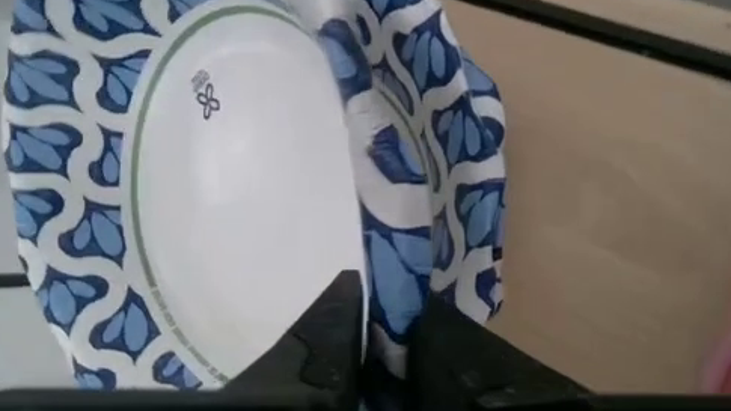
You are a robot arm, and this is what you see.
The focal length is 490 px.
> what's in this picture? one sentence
A dish with a blue and white patterned rim and a plain white center is between the black jaws of a gripper, with a light tan surface to the right.
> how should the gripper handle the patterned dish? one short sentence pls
Grip it gently by the rim so it doesn't bend or crease further.
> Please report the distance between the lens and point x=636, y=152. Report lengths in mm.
209
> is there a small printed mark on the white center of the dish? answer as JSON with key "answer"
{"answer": "yes"}
